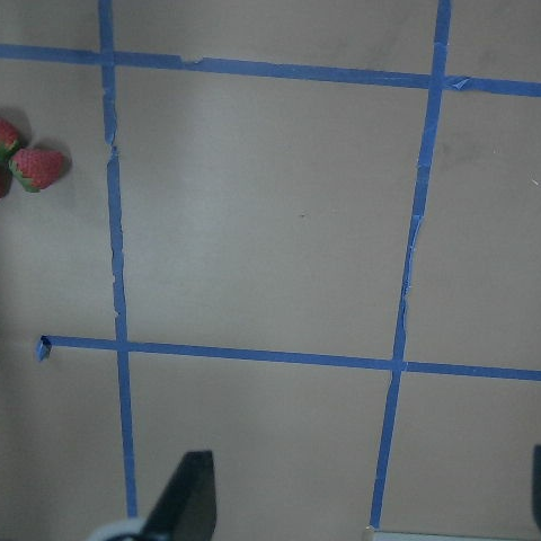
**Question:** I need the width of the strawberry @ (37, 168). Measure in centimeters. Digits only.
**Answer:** 3.4

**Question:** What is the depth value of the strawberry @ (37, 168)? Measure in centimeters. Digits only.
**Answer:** 38.5

